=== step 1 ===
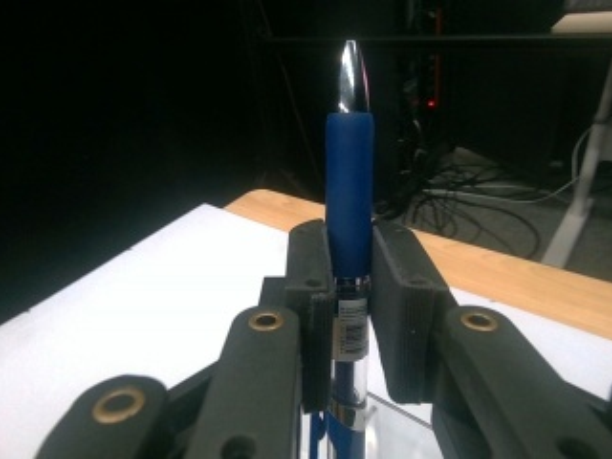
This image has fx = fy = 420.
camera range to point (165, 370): 350 millimetres
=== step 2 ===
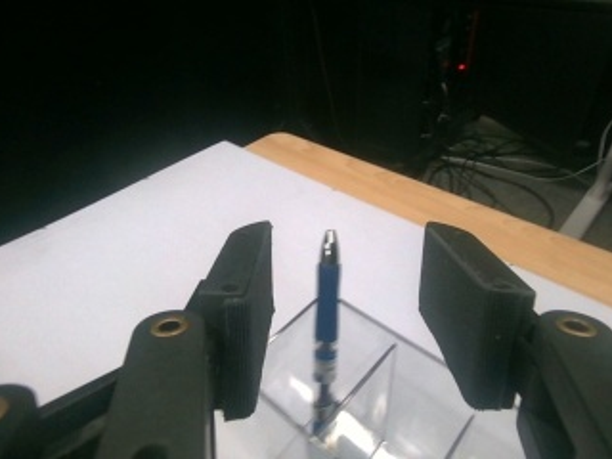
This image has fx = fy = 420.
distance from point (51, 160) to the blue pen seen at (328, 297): 706 millimetres
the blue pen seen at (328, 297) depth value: 200 millimetres
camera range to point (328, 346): 206 millimetres
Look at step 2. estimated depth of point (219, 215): 444 millimetres
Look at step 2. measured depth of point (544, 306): 323 millimetres
